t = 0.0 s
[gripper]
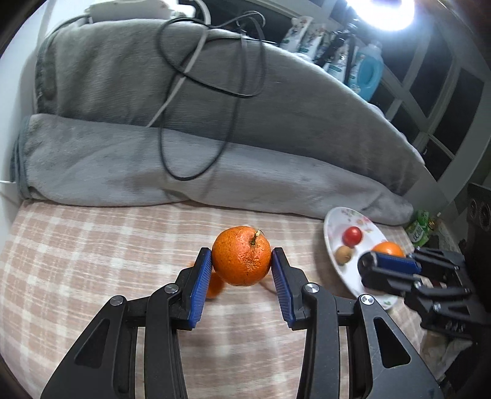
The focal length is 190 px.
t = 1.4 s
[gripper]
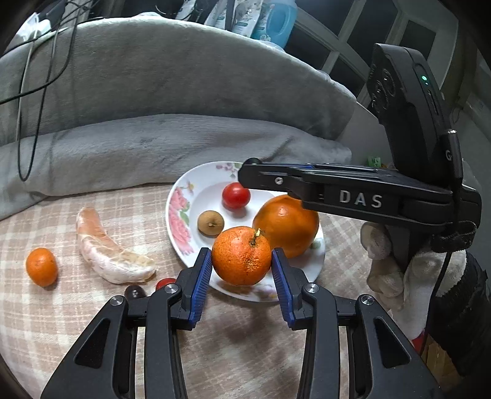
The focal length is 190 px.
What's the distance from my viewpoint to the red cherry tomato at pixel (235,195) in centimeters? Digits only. 21.2
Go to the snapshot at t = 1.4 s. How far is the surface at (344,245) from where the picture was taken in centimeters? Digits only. 26.0
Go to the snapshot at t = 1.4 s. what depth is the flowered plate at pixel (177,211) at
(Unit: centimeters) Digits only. 17.1
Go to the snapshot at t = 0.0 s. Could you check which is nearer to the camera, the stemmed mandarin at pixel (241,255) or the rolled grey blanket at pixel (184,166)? stemmed mandarin
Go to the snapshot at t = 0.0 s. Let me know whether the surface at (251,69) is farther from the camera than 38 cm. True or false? false
